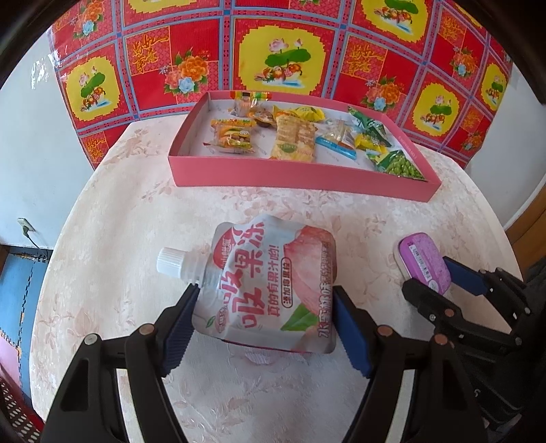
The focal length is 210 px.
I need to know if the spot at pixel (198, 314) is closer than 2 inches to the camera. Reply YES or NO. NO.
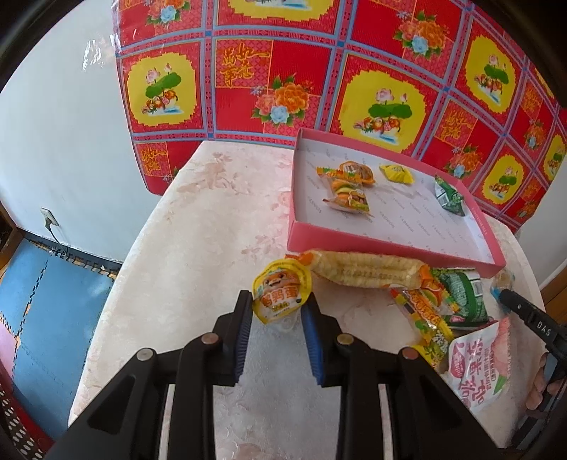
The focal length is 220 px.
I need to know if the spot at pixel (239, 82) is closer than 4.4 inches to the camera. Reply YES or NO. NO.
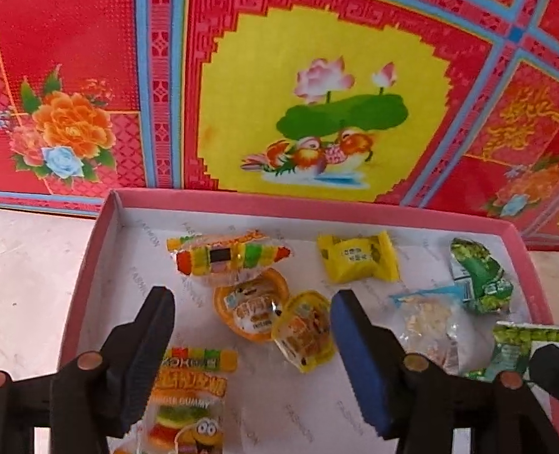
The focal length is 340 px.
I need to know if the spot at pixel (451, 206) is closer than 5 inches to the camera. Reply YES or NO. NO.
